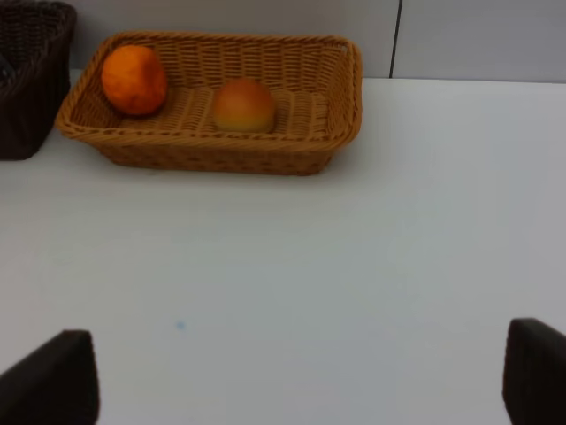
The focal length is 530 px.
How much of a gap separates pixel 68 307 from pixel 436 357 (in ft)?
0.976

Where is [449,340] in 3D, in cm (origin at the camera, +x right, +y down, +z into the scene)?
(12.9, 9.5, 41.2)

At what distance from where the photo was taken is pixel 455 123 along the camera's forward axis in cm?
59.6

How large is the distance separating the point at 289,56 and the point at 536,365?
1.791 feet

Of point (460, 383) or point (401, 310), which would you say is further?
point (401, 310)

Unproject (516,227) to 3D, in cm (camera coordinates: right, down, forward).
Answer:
(21.4, 0.9, 48.7)

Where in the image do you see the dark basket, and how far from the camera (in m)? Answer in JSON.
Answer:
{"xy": [26, 80], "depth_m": 0.521}

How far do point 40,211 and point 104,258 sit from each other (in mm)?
98

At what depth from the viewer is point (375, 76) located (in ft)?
2.154

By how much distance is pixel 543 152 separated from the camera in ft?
1.821

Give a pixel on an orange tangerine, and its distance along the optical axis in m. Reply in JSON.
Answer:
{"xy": [133, 80], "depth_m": 0.564}

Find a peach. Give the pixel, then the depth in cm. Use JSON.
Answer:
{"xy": [243, 105], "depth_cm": 54.3}

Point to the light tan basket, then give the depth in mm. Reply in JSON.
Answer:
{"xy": [204, 150], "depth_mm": 506}

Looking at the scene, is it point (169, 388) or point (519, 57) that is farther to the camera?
point (519, 57)

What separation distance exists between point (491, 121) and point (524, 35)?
0.104m

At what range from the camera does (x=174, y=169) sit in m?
0.554

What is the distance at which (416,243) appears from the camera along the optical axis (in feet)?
1.571

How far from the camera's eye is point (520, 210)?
0.502 m

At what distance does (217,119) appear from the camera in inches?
22.11

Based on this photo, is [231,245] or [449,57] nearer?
[231,245]

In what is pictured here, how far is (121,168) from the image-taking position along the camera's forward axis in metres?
0.564
